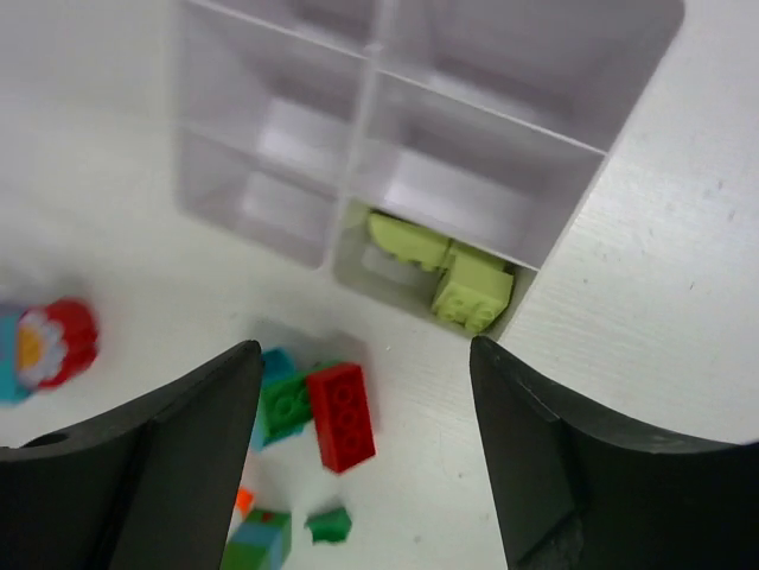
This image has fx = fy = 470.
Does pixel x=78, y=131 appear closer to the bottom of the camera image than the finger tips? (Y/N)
N
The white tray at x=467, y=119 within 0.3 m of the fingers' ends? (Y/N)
Y
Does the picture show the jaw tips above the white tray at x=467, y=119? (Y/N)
N
